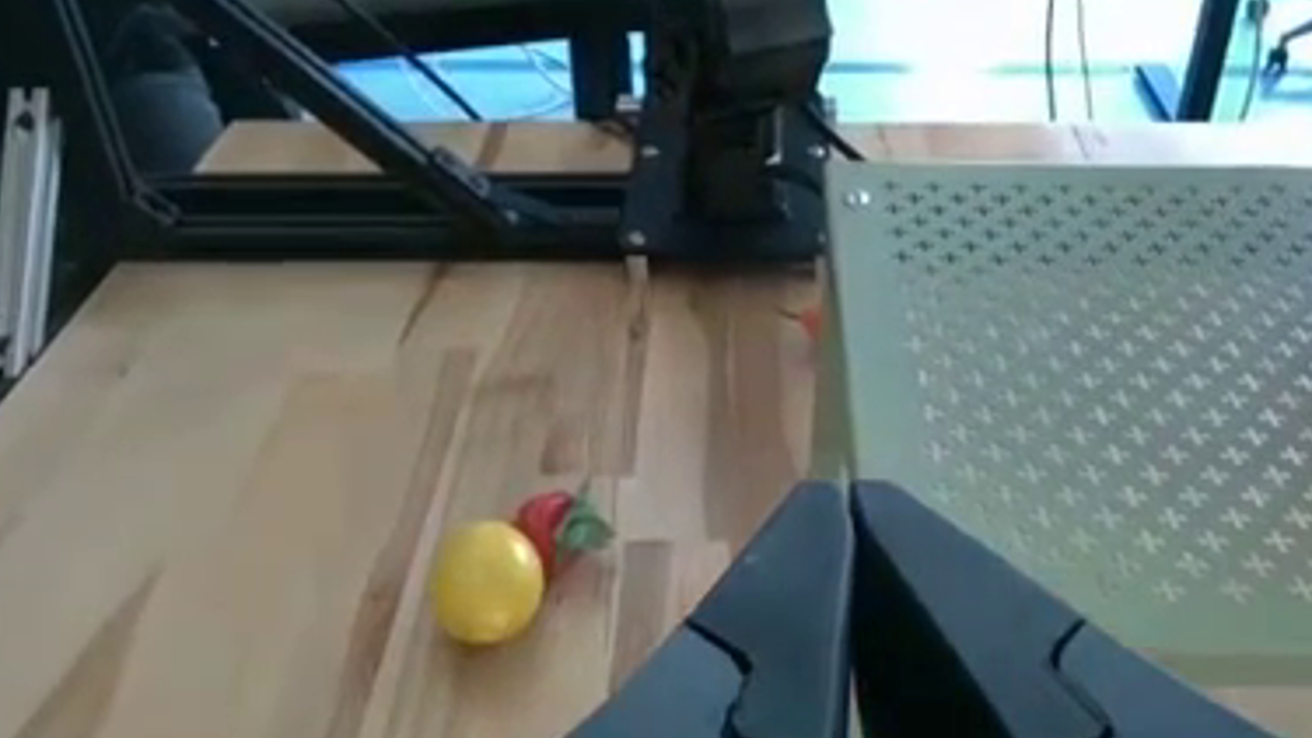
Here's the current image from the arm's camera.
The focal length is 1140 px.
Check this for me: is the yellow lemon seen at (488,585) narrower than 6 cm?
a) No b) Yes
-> b)
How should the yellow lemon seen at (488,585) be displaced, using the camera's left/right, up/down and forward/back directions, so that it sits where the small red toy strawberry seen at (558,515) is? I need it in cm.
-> Right: 1.9 cm, up: 2.0 cm and forward: 3.9 cm.
